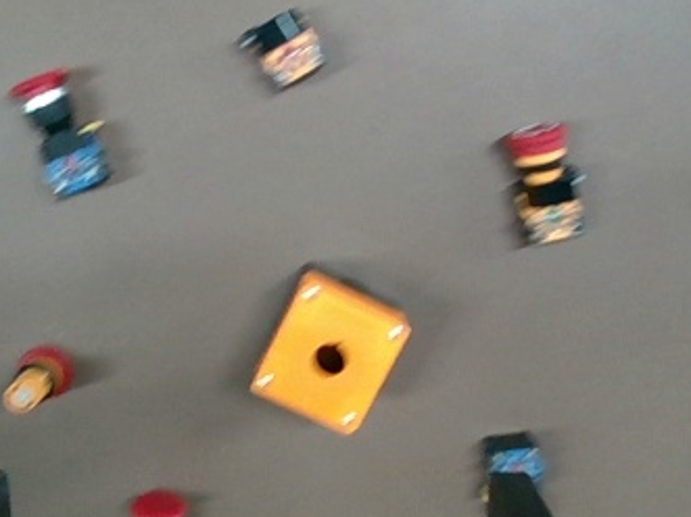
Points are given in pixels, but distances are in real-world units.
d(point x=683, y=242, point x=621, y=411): 5.0 in
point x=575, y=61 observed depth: 21.0 in
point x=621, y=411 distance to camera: 23.1 in
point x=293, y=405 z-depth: 20.2 in
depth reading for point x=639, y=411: 23.1 in
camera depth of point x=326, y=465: 23.2 in
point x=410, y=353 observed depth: 22.5 in
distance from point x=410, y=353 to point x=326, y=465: 4.0 in
